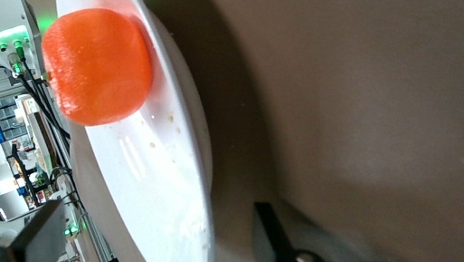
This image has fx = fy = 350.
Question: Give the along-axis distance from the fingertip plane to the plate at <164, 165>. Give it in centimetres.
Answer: 6.8

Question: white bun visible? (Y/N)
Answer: N.

